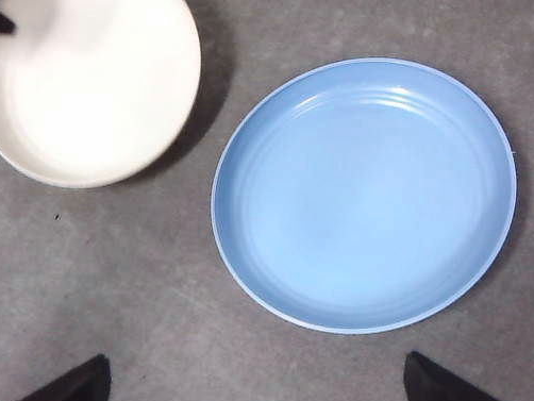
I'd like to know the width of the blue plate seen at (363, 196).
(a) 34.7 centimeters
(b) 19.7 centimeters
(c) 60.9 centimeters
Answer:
b
